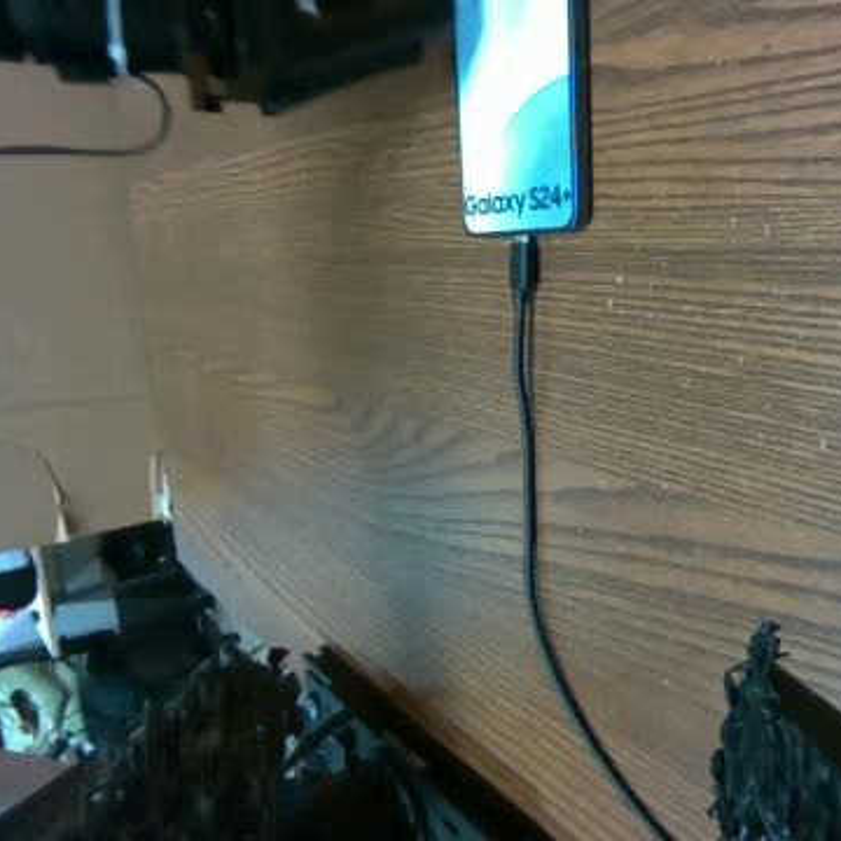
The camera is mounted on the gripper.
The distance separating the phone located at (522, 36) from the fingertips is 270 mm.
